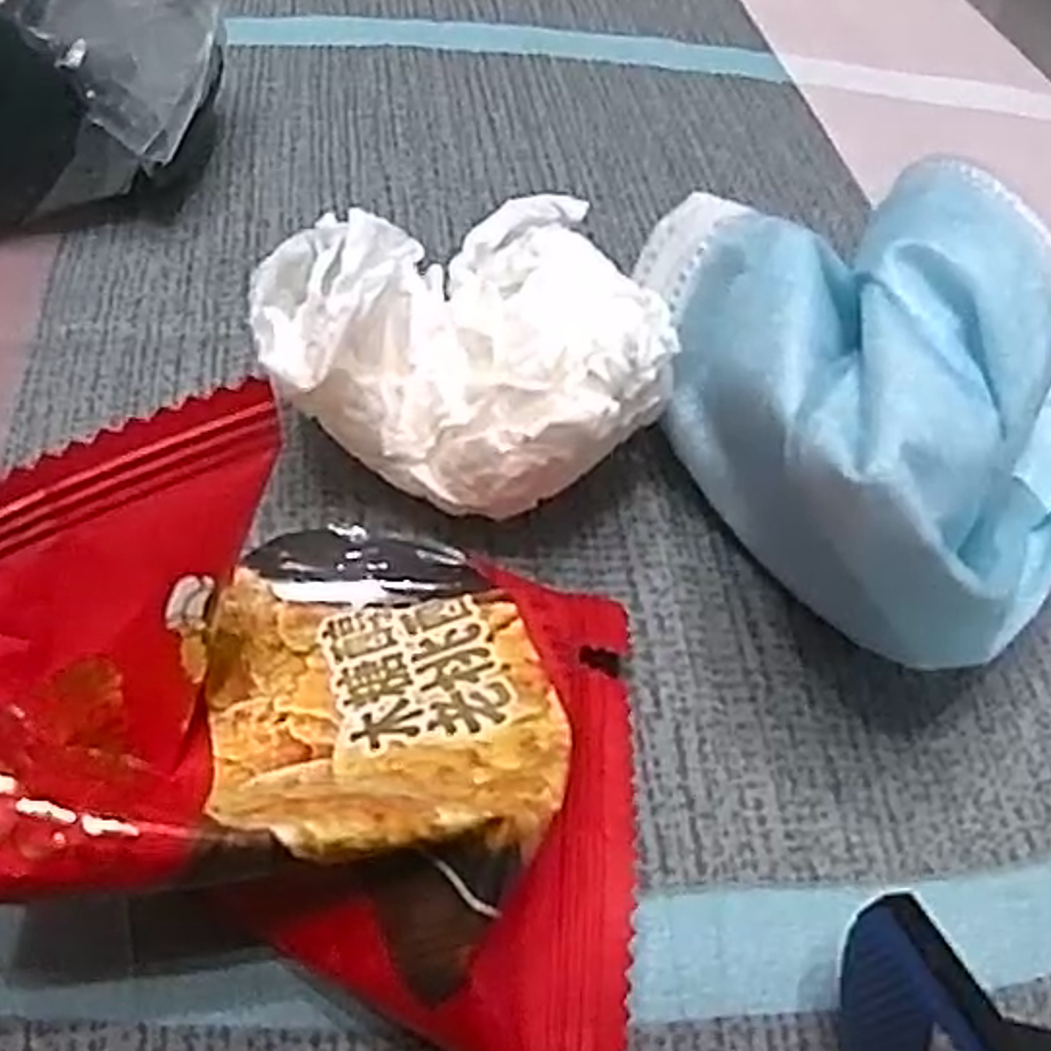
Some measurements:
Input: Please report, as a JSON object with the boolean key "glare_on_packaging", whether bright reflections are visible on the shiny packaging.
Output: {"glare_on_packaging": true}
Input: closer to camera: the object at (39, 61) or the blue face mask at (912, 400)?
Output: blue face mask
Input: From this photo, how wide is the white crumpled tissue at (466, 351)? Measure in centimeters. Just the number.
Output: 4
Input: Need the farther of the white crumpled tissue at (466, 351) and the red snack wrapper at (214, 730) from the camera.
Output: white crumpled tissue
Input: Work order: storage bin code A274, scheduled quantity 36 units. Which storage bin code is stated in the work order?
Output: The stated storage bin code is A274.
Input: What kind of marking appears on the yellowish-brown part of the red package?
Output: Dark Chinese characters with a pale outline are printed on it.
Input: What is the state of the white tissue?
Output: Crumpled into a loose ball
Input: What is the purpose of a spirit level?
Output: A spirit level is used to check whether a surface is perfectly horizontal or vertical.
